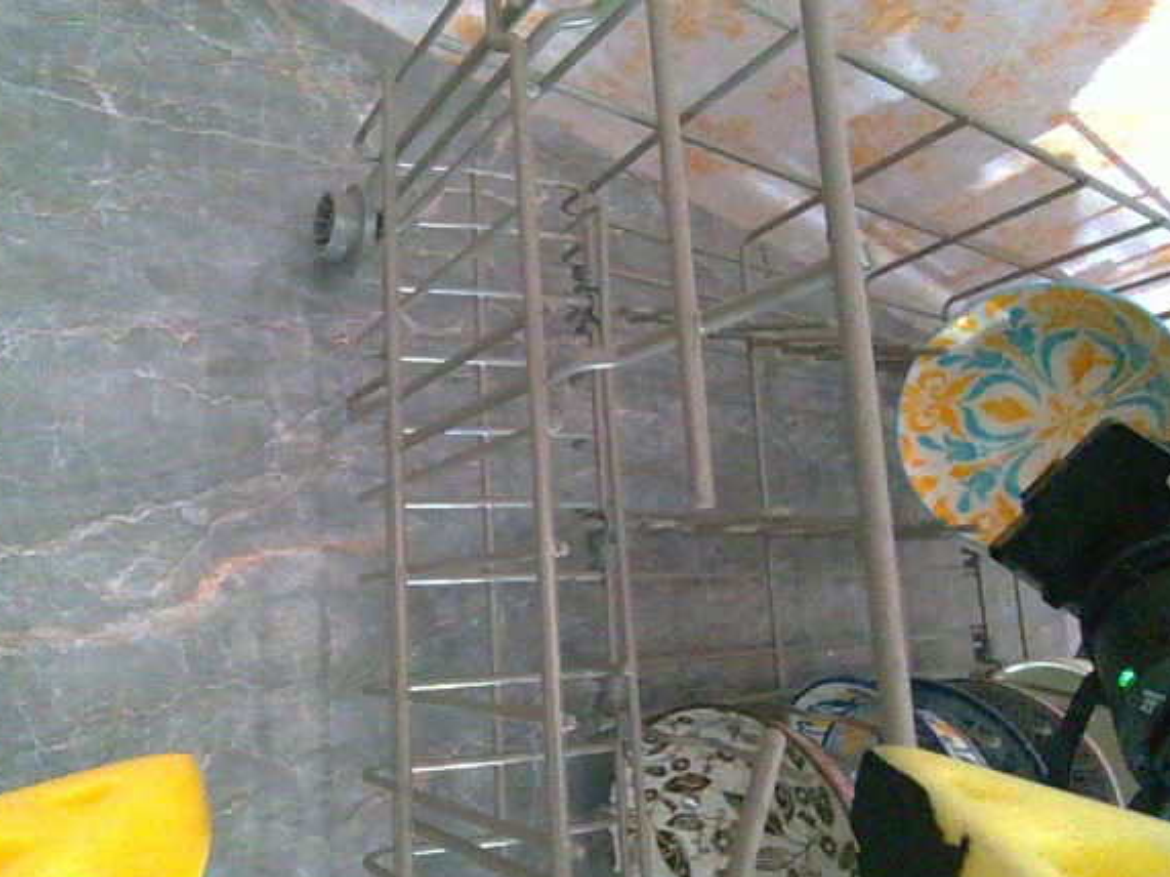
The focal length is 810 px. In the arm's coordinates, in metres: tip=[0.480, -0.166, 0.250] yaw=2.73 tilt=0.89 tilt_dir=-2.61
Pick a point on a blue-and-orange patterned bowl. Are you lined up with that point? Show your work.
Blue-and-orange patterned bowl: pixel (1048, 359)
Where the gripper would land if it went straight down: (148, 721)
Offset right in the picture ≈ 0.362 m
Offset up in the picture ≈ 0.162 m
Picture right, in the arm's axes = (cos(yaw), sin(yaw)) = (cos(2.73), sin(2.73)) = (-0.916, 0.400)
Picture up, in the arm's axes = (-sin(yaw), cos(yaw)) = (-0.400, -0.916)
Move = offset right × picture right + offset up × picture up = 0.362 × (-0.916, 0.400) + 0.162 × (-0.400, -0.916) = (-0.396, -0.004) m
New position = tip + move = (0.480, -0.166) + (-0.396, -0.004) = (0.084, -0.170) m
Length of the move = √((-0.396)² + (-0.004)²) = 0.396 m
Lined up (within 0.02 m)? 0.396 ≥ 0.02, so no
